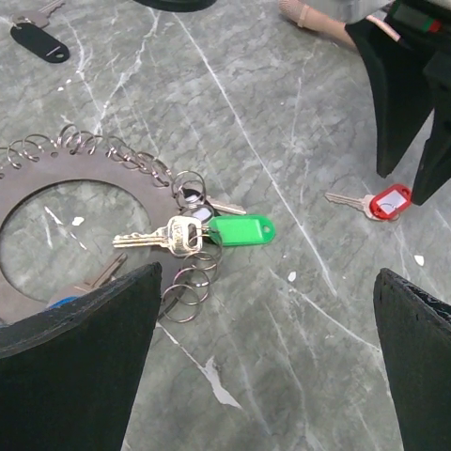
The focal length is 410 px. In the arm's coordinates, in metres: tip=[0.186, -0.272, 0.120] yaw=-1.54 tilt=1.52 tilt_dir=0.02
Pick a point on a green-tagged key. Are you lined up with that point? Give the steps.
Green-tagged key: pixel (245, 230)
Going straight down, the gripper lands at: (221, 364)
Gap right in the picture ≈ 0.007 m
Gap up in the picture ≈ 0.089 m
Picture right, in the arm's axes = (cos(yaw), sin(yaw)) = (cos(-1.54), sin(-1.54)) = (0.031, -1.000)
Picture up, in the arm's axes = (-sin(yaw), cos(yaw)) = (1.000, 0.031)
Move = gap right · picture right + gap up · picture up = 0.007 · (0.031, -1.000) + 0.089 · (1.000, 0.031) = (0.089, -0.004) m
Goal = tip + move = (0.186, -0.272) + (0.089, -0.004) = (0.275, -0.276) m
Length of the move = √(0.089² + (-0.004)²) = 0.089 m
Lined up (within 0.02 m)? 0.089 ≥ 0.02, so no
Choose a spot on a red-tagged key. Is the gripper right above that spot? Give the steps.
Red-tagged key: pixel (392, 201)
Going straight down, the gripper lands at: (221, 364)
Gap right in the picture ≈ 0.125 m
Gap up in the picture ≈ 0.141 m
Picture right, in the arm's axes = (cos(yaw), sin(yaw)) = (cos(-1.54), sin(-1.54)) = (0.031, -1.000)
Picture up, in the arm's axes = (-sin(yaw), cos(yaw)) = (1.000, 0.031)
Move = gap right · picture right + gap up · picture up = 0.125 · (0.031, -1.000) + 0.141 · (1.000, 0.031) = (0.145, -0.121) m
Goal = tip + move = (0.186, -0.272) + (0.145, -0.121) = (0.331, -0.393) m
Length of the move = √(0.145² + (-0.121)²) = 0.189 m
Lined up (within 0.02 m)? 0.189 ≥ 0.02, so no
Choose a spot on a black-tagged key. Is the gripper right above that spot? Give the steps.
Black-tagged key: pixel (29, 35)
Going straight down, the gripper lands at: (221, 364)
Gap right in the picture ≈ -0.182 m
Gap up in the picture ≈ 0.241 m
Picture right, in the arm's axes = (cos(yaw), sin(yaw)) = (cos(-1.54), sin(-1.54)) = (0.031, -1.000)
Picture up, in the arm's axes = (-sin(yaw), cos(yaw)) = (1.000, 0.031)
Move = gap right · picture right + gap up · picture up = -0.182 · (0.031, -1.000) + 0.241 · (1.000, 0.031) = (0.235, 0.189) m
Goal = tip + move = (0.186, -0.272) + (0.235, 0.189) = (0.421, -0.083) m
Length of the move = √(0.235² + 0.189²) = 0.302 m
Lined up (within 0.02 m)? 0.302 ≥ 0.02, so no
